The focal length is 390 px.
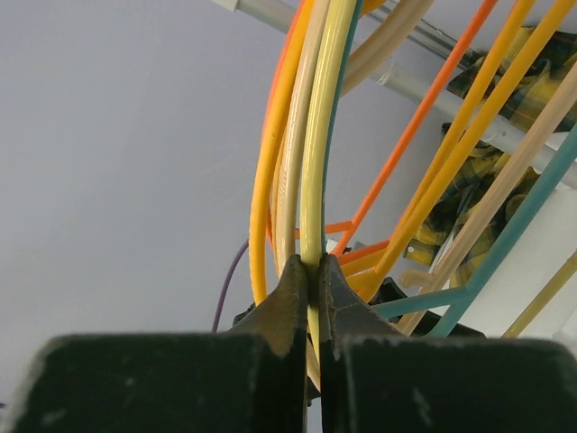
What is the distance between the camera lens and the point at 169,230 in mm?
759

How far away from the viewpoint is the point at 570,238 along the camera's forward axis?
0.50m

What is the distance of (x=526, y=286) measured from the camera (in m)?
0.54

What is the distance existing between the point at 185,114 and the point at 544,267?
2.049 feet

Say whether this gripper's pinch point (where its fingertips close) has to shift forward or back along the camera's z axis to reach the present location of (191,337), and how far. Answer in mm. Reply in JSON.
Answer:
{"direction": "back", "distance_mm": 114}

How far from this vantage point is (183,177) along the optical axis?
0.73 m

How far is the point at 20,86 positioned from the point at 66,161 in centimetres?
13.1

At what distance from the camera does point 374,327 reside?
3.09 inches

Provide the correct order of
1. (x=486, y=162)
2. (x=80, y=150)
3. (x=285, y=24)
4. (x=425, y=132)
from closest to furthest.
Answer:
(x=285, y=24) → (x=486, y=162) → (x=80, y=150) → (x=425, y=132)

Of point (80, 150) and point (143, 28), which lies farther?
point (80, 150)

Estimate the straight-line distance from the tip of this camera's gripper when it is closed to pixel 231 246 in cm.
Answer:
64.7

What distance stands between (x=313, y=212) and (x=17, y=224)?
30.33 inches

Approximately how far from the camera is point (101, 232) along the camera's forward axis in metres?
0.74

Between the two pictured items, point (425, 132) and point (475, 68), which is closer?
point (475, 68)

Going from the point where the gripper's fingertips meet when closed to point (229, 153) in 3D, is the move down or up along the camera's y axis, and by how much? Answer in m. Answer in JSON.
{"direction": "up", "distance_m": 0.133}

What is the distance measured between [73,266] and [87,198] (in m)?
0.14

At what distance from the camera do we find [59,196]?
71.7 cm

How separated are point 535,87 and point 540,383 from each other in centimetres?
58.7

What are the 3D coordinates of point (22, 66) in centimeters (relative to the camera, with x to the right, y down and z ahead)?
(-42.2, -24.0, 65.4)

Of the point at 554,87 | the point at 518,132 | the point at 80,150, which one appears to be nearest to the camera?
the point at 518,132

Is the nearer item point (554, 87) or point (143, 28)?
point (554, 87)

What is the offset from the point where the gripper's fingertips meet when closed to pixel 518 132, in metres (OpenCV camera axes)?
(0.200, -0.094, 0.190)

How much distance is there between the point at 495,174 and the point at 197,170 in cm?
51.5

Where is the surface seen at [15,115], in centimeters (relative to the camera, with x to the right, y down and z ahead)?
(-44.5, -16.5, 67.3)

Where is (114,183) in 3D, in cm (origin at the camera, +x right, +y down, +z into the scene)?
(-30.9, -5.9, 72.1)

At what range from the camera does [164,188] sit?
73.4 centimetres

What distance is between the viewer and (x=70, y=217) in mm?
730
